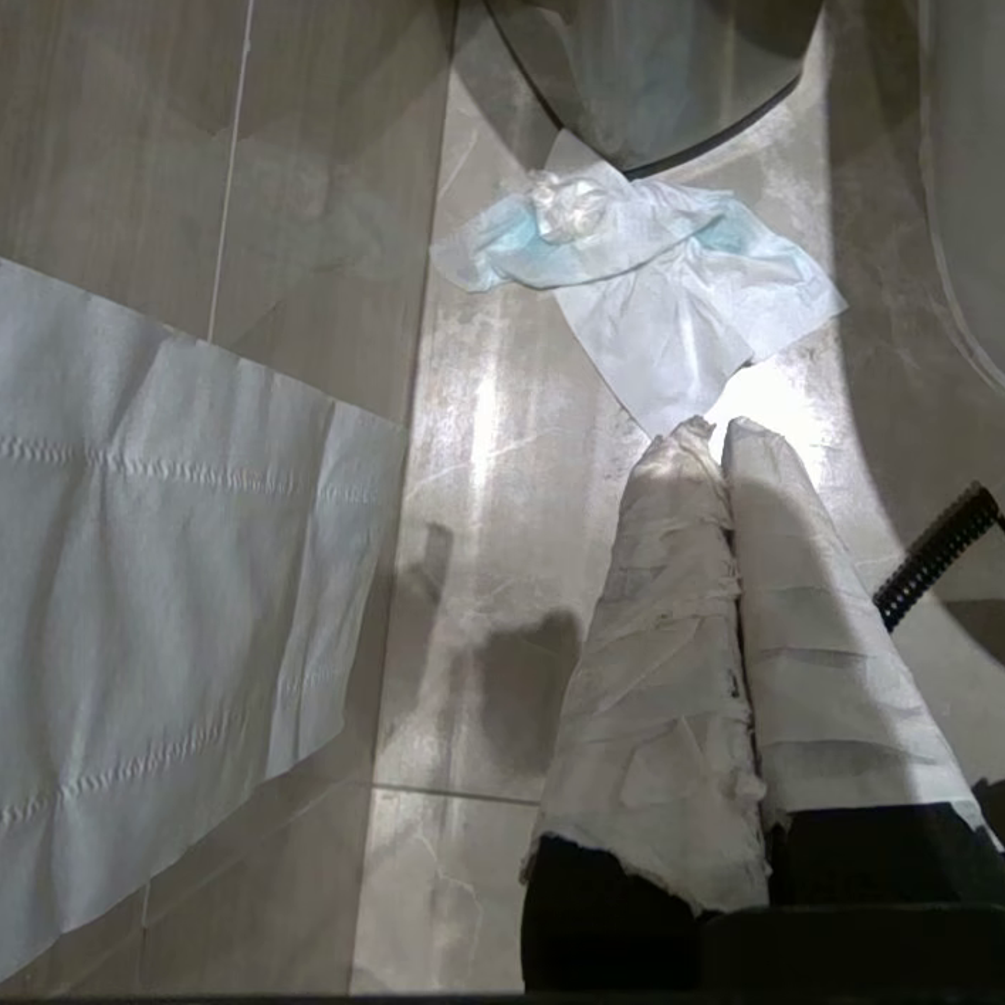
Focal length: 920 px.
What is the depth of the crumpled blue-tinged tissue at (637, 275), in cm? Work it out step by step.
True size: about 13.8 cm
Opposite edges: (583, 348), (704, 188)
Size in the image = sqrt((704 - 583)^2 + (348 - 188)^2) = 201 px
Distance from the camera = focal length * true size / size in the image = 920 * 13.8 / 201 = 63.2 cm
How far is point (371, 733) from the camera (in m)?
0.620
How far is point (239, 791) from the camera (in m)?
0.227
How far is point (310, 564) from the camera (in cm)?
24.3
